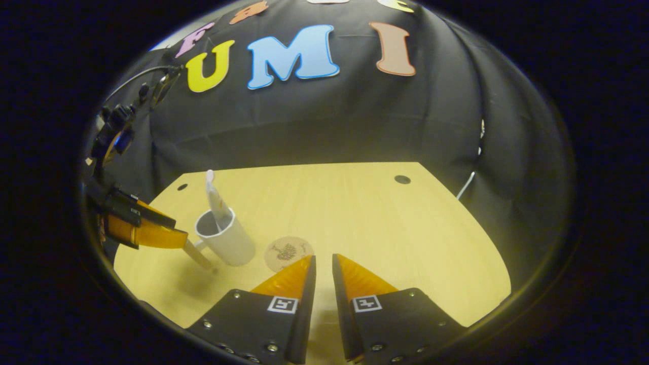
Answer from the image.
Distance of the spot at (430,188) from the lens? A rough figure will do. -> 45 cm
Depth of the spot at (435,147) from the viewer? A rough figure will do. -> 55 cm
Along the viewing direction, how far away is the spot at (343,167)? A rough figure will do. -> 60 cm
Is the spot at (255,84) located more distant from the camera compared to the spot at (344,243)? -> yes
